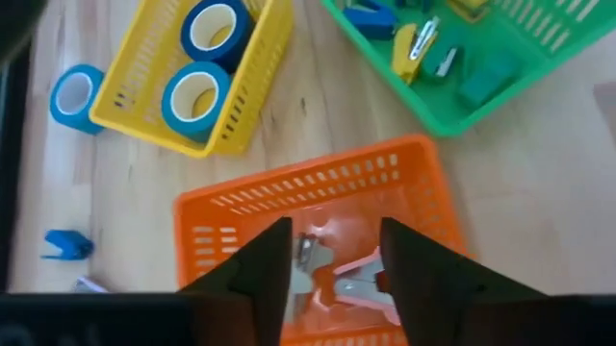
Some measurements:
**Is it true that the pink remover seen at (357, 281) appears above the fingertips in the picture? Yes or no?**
No

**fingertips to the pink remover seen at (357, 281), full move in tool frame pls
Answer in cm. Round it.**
2 centimetres right, 7 centimetres down, 6 centimetres forward

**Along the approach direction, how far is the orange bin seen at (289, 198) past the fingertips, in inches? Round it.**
4 inches

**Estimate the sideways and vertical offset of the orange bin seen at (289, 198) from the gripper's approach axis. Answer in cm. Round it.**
2 centimetres left, 3 centimetres down

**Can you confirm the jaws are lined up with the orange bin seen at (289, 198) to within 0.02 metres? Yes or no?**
No

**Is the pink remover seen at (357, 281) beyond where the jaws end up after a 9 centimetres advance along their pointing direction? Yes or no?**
No

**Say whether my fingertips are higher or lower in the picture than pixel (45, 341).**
Higher

